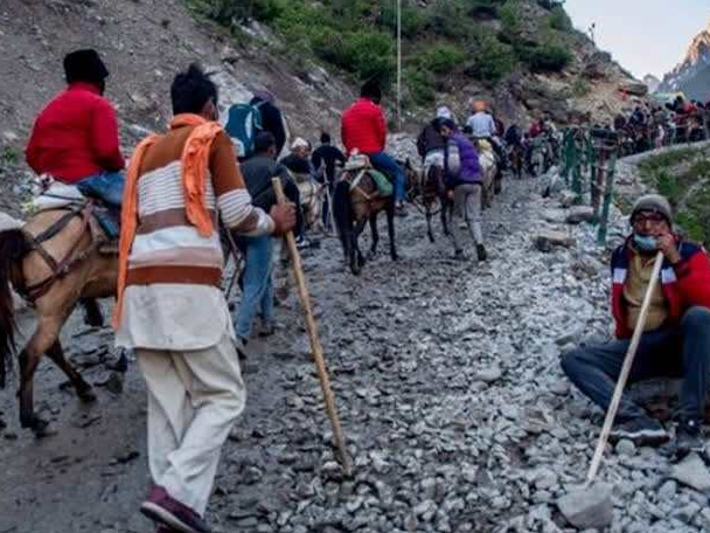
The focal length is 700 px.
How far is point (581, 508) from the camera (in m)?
3.57
